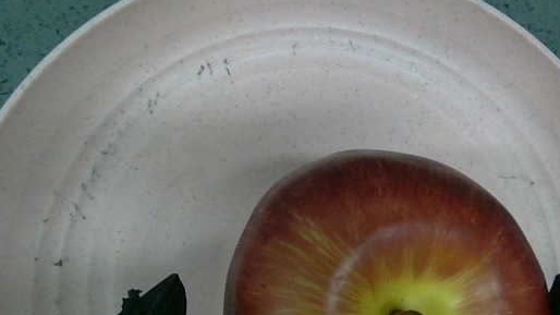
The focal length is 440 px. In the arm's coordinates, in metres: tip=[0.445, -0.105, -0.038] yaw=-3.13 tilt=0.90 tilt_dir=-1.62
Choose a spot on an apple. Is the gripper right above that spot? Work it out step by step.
Apple: pixel (386, 307)
Going straight down, the gripper lands at: (365, 290)
Offset right in the picture ≈ 0.001 m
Offset up in the picture ≈ -0.007 m
Picture right, in the arm's axes = (cos(yaw), sin(yaw)) = (cos(-3.13), sin(-3.13)) = (-1.000, -0.012)
Picture up, in the arm's axes = (-sin(yaw), cos(yaw)) = (0.012, -1.000)
Move = offset right × picture right + offset up × picture up = 0.001 × (-1.000, -0.012) + (-0.007) × (0.012, -1.000) = (-0.001, 0.007) m
Goal = tip + move = (0.445, -0.105) + (-0.001, 0.007) = (0.444, -0.098) m
Length of the move = √((-0.001)² + 0.007²) = 0.007 m
Lined up (within 0.02 m)? 0.007 < 0.02, so yes
